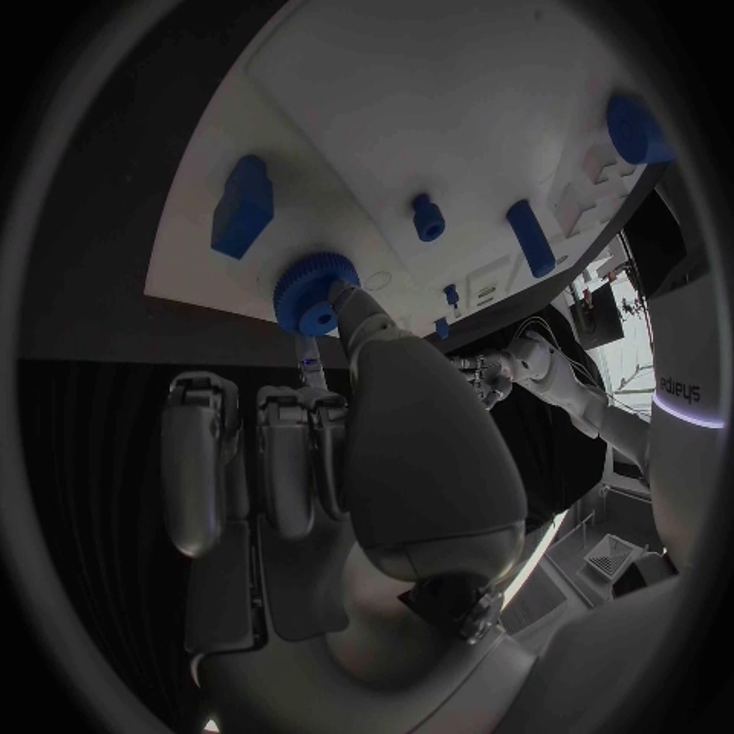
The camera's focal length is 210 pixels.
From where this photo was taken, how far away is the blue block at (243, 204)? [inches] 1.8 in.
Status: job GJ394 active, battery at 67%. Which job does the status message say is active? The active job is GJ394.
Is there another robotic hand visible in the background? Yes, there is
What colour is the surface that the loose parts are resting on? White or light grey
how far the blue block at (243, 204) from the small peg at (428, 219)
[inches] 2.8 in.
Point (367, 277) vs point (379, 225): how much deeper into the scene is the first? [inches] 2.5 in.
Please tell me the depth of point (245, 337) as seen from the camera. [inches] 7.3 in.
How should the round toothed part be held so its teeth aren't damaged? Grip it gently by the hub
